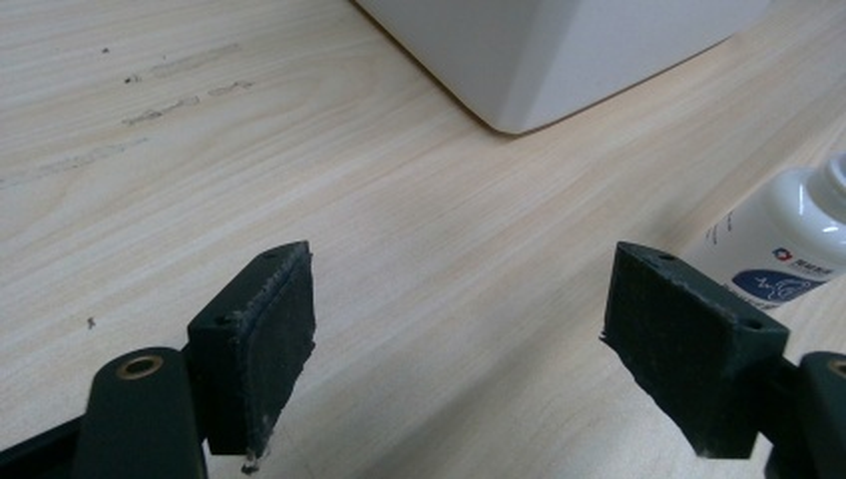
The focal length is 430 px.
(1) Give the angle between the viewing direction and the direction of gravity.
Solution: 34 degrees
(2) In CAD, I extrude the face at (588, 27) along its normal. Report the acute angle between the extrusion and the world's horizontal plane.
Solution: 1 degree
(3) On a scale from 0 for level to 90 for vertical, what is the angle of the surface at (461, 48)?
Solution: 90 degrees
